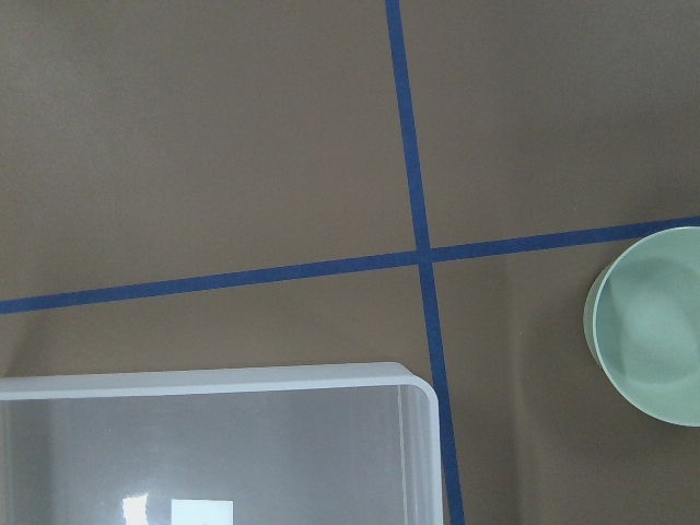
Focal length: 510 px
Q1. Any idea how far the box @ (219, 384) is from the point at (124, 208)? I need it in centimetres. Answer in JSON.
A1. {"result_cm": 17.8}

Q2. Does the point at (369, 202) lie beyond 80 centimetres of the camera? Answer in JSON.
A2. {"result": false}

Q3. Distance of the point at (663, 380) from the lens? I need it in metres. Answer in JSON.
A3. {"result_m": 0.345}

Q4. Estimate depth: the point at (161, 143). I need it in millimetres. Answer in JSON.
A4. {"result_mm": 371}

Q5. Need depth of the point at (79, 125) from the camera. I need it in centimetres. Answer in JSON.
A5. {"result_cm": 37.5}

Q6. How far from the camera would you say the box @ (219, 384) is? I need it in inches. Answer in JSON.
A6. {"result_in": 10.4}

